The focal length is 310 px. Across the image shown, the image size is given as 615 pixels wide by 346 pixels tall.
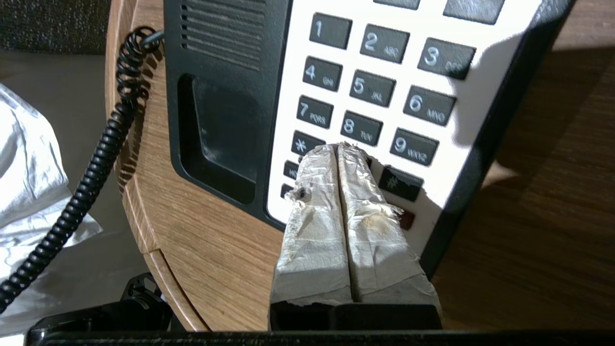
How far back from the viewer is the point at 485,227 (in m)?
0.136

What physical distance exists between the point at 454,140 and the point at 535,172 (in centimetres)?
5.3

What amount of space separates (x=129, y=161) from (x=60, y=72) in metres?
0.336

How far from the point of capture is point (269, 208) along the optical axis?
150 mm

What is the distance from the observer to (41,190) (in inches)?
17.57

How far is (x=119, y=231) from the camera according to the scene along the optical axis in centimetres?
59.1

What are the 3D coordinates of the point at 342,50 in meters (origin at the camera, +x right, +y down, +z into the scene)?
(0.012, -0.042, 0.105)

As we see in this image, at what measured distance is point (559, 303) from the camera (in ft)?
0.424

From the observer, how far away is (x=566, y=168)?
0.117 metres

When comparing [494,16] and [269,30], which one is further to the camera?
[269,30]

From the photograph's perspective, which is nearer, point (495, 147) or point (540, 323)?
point (495, 147)

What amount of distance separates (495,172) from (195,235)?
0.651 ft

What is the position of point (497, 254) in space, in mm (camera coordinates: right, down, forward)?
(85, 36, 136)

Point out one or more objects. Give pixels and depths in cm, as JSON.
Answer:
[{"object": "keys", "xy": [375, 89], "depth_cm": 10.3}]

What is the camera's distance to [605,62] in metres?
0.105

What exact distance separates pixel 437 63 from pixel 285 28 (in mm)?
55

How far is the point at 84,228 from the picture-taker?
49.5 centimetres

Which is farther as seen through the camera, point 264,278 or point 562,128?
point 264,278
